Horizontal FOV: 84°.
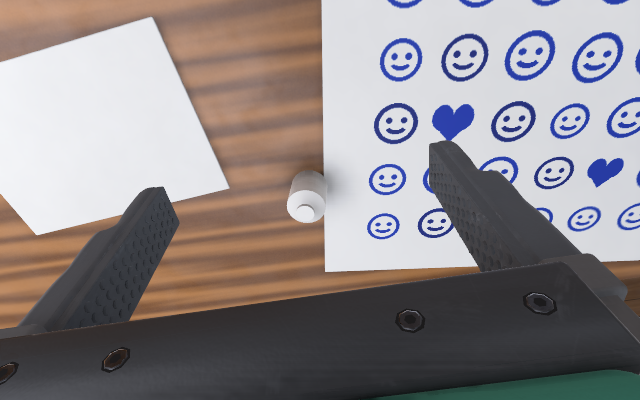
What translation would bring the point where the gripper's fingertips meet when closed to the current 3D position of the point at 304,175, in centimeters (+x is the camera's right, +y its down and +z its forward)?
(-0.6, -1.7, 19.1)

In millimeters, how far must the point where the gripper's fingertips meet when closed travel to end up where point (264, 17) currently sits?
191

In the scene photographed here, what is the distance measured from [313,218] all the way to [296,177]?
47 millimetres

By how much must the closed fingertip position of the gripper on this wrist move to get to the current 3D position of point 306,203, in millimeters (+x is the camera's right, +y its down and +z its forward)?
(-3, 9, 165)

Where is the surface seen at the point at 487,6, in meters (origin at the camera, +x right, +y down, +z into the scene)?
(0.131, -0.152, 0.279)

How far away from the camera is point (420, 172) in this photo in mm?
356

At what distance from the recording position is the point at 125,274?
0.376 feet

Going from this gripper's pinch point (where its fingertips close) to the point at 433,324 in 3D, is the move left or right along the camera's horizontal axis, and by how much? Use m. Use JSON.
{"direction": "right", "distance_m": 0.028}

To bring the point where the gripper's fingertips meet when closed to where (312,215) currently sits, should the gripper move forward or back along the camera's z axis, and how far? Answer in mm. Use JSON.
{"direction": "forward", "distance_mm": 167}

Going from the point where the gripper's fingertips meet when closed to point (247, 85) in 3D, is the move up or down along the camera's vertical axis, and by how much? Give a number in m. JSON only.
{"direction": "up", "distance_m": 0.093}

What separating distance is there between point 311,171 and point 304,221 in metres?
0.051

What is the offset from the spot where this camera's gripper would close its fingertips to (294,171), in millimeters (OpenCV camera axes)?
(-16, -22, 202)

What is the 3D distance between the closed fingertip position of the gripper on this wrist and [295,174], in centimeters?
20.5

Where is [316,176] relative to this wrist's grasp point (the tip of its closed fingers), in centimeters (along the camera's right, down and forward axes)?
(0.6, -1.6, 19.2)

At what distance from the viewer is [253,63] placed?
299mm

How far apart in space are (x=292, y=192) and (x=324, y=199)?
0.030 metres

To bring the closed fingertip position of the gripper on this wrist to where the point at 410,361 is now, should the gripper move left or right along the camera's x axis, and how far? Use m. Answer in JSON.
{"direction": "right", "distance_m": 0.023}

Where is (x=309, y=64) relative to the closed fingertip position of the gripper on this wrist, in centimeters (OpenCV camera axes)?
(0.1, -10.8, 14.8)

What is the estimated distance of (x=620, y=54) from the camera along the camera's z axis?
302 mm

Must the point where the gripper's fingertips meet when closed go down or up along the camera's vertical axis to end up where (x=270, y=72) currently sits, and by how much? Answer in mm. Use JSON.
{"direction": "up", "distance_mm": 102}
